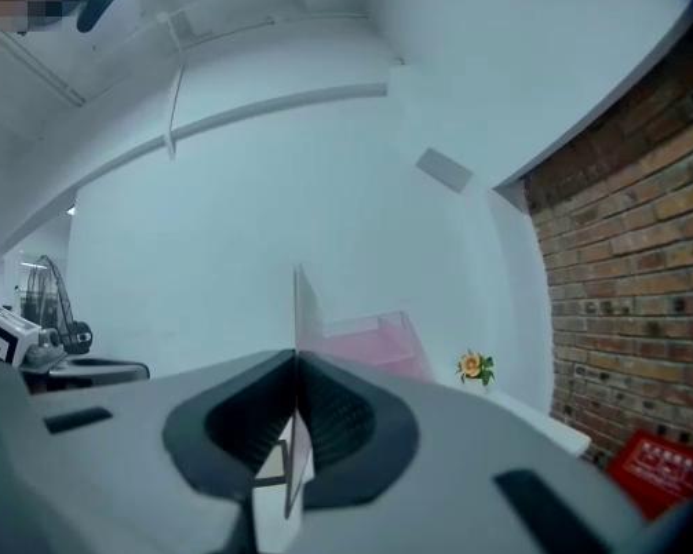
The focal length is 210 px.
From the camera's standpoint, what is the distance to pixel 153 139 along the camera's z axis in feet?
2.32

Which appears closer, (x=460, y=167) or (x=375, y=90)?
(x=460, y=167)

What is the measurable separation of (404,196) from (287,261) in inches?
21.97

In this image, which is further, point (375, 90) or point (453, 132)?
point (375, 90)

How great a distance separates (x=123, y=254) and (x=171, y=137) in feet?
2.35

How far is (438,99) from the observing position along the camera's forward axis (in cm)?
72.2

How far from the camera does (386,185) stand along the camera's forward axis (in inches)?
33.11

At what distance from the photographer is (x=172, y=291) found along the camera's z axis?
73.8 cm

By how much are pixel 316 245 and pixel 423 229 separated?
44.5cm

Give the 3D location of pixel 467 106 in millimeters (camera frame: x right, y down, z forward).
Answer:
(512, -640, 631)

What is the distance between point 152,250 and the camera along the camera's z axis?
2.415ft

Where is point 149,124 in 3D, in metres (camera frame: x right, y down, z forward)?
(-1.155, -0.913, 0.699)

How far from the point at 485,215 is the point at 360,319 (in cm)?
61.9

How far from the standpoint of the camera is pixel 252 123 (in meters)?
0.82

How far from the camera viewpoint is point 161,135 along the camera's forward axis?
711 millimetres

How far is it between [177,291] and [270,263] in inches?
18.36

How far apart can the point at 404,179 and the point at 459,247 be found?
36.8 centimetres

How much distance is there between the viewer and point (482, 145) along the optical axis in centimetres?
65.5

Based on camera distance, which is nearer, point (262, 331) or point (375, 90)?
point (262, 331)

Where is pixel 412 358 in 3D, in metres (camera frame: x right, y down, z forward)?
(0.145, 0.177, 0.444)

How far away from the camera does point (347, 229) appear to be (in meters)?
0.81
